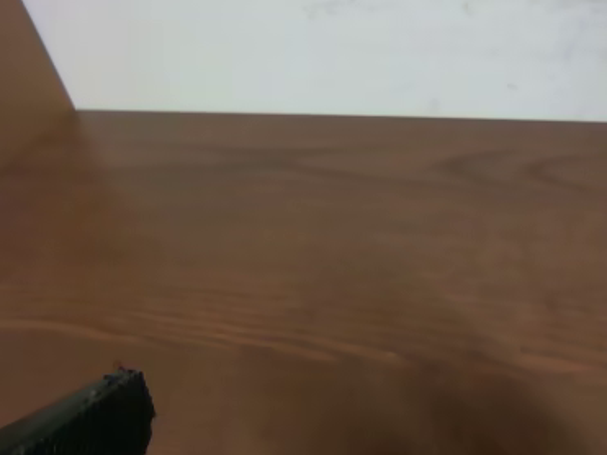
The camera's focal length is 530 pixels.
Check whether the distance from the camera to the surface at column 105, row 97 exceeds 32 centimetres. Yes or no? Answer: Yes.
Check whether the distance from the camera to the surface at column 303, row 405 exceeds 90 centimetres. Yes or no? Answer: No.
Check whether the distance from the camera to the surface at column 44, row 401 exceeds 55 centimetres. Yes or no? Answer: No.
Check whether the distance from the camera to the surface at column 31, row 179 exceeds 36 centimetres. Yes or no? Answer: Yes.
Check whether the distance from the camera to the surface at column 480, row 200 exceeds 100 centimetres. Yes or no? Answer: No.
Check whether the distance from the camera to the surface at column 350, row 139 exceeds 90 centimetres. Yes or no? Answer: No.
